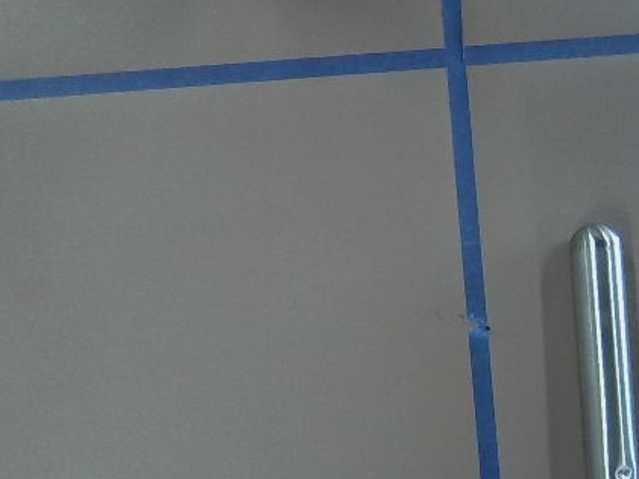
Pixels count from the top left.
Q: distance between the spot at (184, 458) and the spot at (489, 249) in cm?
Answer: 18.6
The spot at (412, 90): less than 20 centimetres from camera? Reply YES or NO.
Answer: NO
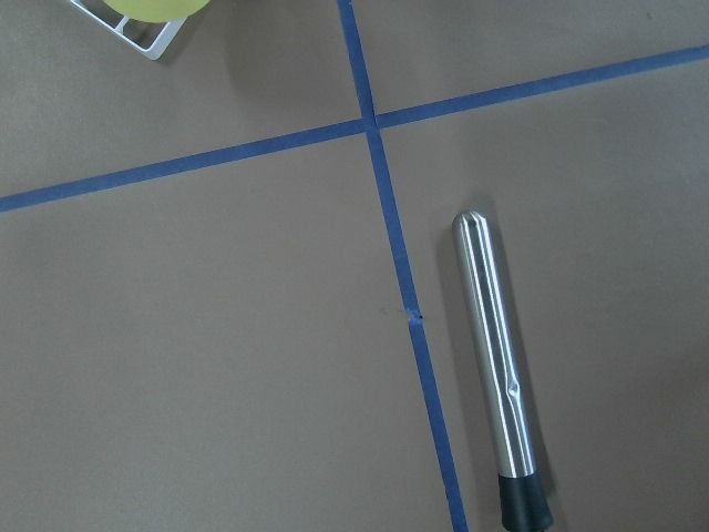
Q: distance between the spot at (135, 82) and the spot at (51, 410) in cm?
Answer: 23.5
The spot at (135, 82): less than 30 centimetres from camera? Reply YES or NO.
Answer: NO
